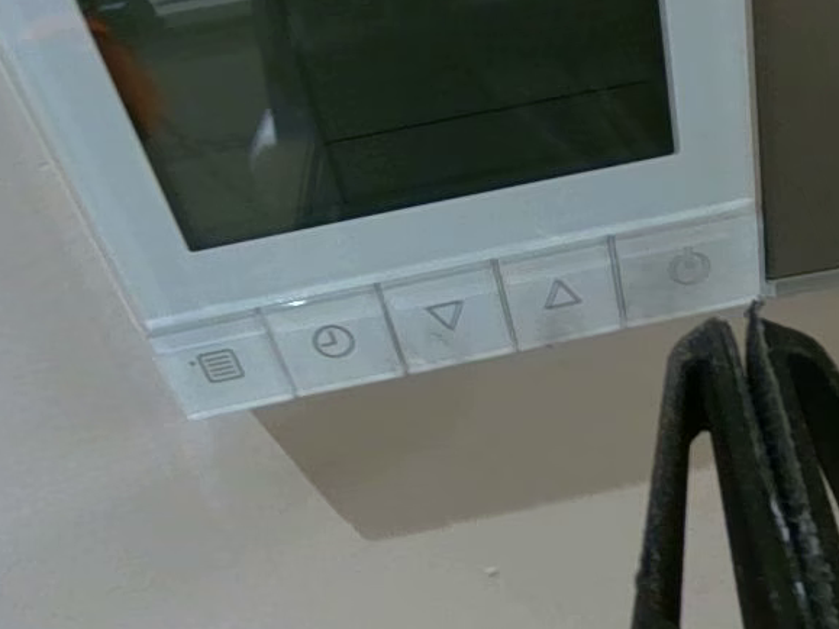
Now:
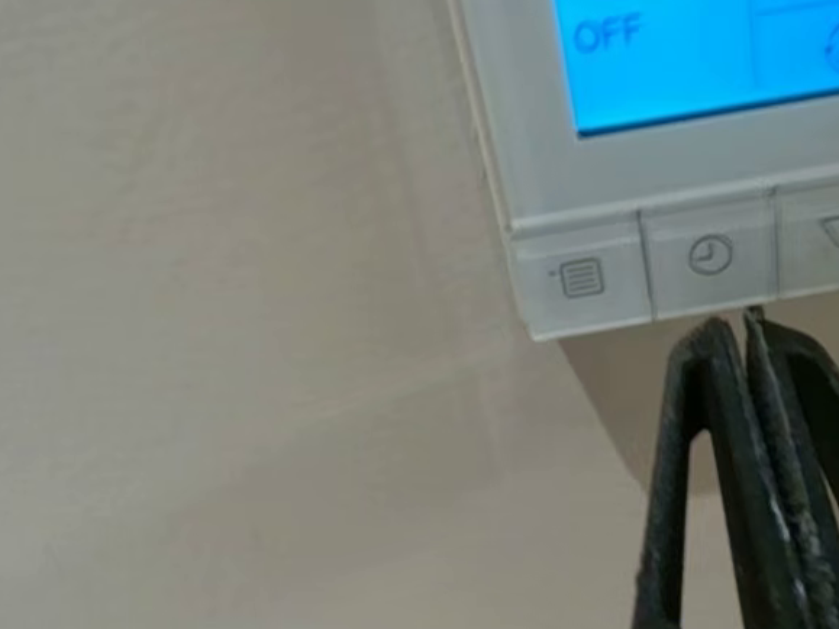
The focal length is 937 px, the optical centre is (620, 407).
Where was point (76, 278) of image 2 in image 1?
out of view
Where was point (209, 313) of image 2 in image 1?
out of view
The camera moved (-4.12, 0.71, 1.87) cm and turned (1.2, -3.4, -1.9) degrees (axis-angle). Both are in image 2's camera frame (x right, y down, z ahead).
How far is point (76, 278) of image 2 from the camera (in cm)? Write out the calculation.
In image 1: out of view, so can't triangulate
Estimated depth ≈ 12.2 cm
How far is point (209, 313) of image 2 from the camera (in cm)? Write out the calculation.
In image 1: out of view, so can't triangulate
Estimated depth ≈ 12.6 cm
